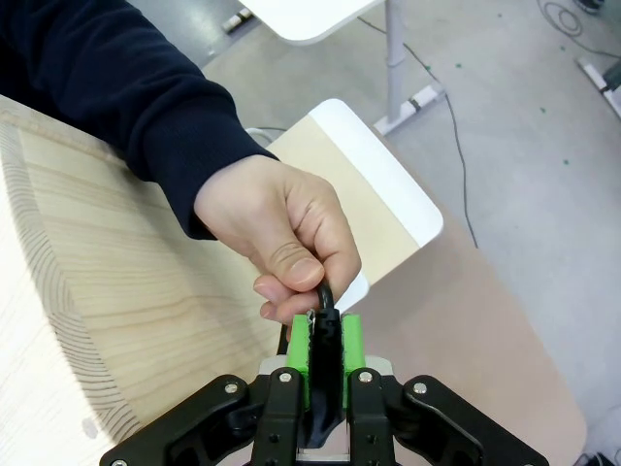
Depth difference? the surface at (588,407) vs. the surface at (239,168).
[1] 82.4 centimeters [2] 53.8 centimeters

1

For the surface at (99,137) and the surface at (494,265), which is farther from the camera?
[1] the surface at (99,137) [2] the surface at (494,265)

2

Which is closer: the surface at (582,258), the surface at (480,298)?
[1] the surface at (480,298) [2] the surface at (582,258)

1

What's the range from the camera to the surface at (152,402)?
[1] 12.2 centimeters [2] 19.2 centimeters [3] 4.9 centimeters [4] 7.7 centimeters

1

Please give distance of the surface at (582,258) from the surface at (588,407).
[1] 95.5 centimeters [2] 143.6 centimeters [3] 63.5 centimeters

3

